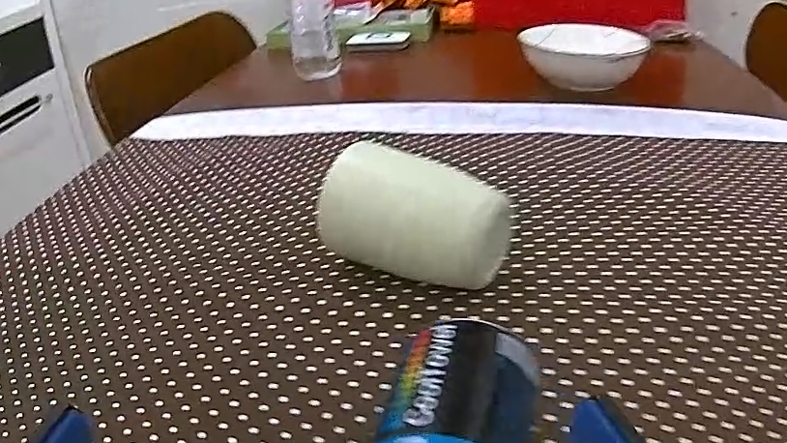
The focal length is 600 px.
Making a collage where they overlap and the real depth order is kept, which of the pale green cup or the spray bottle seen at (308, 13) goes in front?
the pale green cup
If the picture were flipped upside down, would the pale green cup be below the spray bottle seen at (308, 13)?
no
